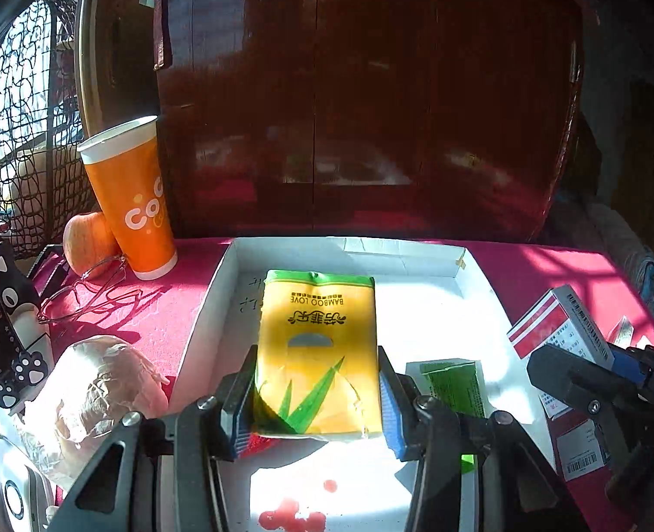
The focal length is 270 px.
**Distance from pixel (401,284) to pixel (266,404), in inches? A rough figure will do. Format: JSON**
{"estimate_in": 8}

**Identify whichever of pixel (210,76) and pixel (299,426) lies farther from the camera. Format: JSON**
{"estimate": "pixel (210,76)"}

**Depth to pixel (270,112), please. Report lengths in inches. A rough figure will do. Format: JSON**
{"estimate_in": 9}

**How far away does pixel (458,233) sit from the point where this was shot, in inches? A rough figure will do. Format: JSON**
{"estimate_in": 14}

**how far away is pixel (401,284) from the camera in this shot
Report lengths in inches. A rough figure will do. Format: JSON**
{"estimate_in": 11}

